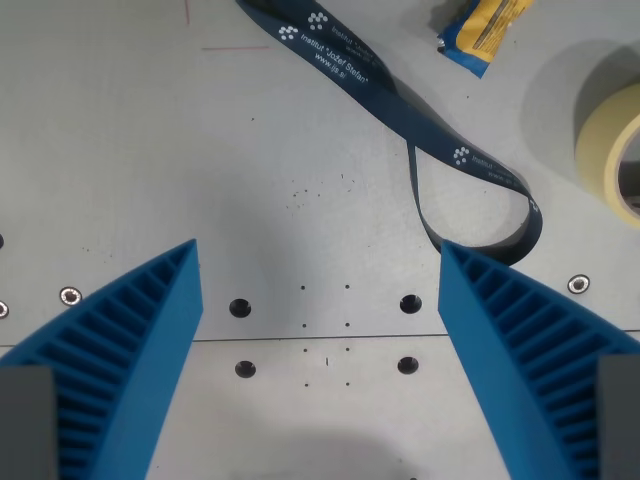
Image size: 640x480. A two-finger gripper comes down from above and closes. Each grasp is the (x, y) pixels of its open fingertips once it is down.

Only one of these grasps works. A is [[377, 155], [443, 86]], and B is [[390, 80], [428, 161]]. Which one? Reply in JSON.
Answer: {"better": "A", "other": "finger_hits_object"}

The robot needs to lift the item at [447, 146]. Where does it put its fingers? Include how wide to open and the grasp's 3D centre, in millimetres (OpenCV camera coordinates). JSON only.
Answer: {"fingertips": [[421, 168], [472, 125]], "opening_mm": 47, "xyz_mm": [91, -73, 446]}

